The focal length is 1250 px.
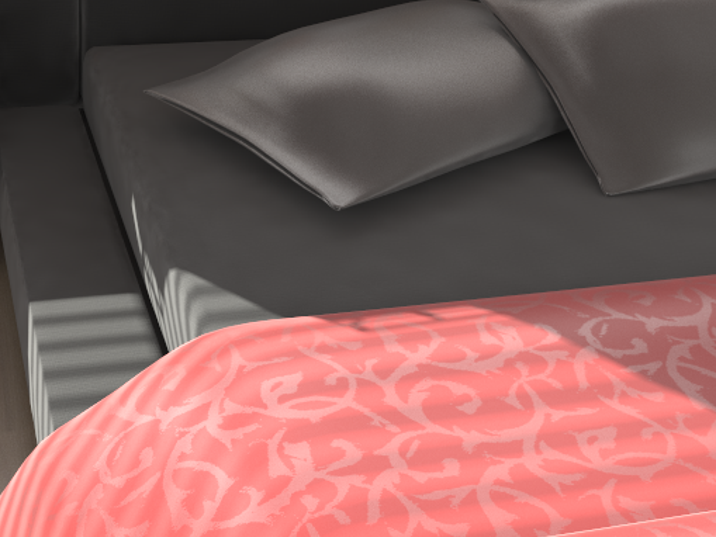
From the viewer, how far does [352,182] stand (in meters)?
1.67

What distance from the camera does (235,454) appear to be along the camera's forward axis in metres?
1.22

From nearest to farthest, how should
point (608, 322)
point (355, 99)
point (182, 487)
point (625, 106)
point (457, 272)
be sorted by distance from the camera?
point (182, 487), point (608, 322), point (457, 272), point (355, 99), point (625, 106)

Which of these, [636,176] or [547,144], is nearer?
[636,176]

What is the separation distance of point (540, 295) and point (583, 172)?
42cm

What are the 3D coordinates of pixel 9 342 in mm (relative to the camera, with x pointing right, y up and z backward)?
(-534, -114, -1886)

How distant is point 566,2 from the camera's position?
1.96 m

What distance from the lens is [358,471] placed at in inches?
47.0

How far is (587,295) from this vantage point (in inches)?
59.4

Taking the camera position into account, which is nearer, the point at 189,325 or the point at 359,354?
the point at 359,354

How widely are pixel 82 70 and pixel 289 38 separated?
1.71ft

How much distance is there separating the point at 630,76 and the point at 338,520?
0.98 metres

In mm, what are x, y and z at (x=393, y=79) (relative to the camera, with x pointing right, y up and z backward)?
(51, 272, -1790)

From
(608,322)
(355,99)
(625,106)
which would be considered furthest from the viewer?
(625,106)

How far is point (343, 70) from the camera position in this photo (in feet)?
5.84

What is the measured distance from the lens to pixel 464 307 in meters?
1.46

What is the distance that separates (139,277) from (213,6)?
646 millimetres

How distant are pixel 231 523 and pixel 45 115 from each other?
1.20 m

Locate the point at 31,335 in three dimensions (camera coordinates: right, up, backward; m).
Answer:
(-0.42, -0.09, -1.60)

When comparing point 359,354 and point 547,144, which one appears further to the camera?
point 547,144

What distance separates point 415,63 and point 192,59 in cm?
48

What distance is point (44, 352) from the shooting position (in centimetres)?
155

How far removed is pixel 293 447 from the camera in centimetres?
122
